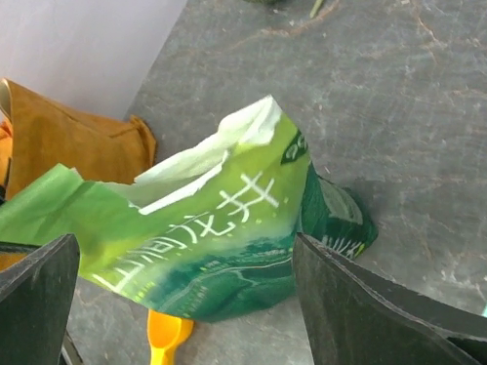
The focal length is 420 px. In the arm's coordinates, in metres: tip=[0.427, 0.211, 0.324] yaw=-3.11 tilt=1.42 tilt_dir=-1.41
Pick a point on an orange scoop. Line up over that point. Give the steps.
Orange scoop: pixel (169, 329)
Where the gripper would land: (426, 340)
Gap right in the picture ≈ -0.283 m
Gap up in the picture ≈ 0.043 m
Picture right, in the arm's axes = (cos(yaw), sin(yaw)) = (cos(-3.11), sin(-3.11)) = (-1.000, -0.032)
Picture up, in the arm's axes = (-sin(yaw), cos(yaw)) = (0.032, -1.000)
Move = gap right × picture right + gap up × picture up = -0.283 × (-1.000, -0.032) + 0.043 × (0.032, -1.000) = (0.284, -0.034) m
Goal = tip + move = (0.427, 0.211) + (0.284, -0.034) = (0.711, 0.177) m
Distance to move = √(0.284² + (-0.034)²) = 0.286 m
Lined up before moving (within 0.02 m)? 0.286 ≥ 0.02, so no
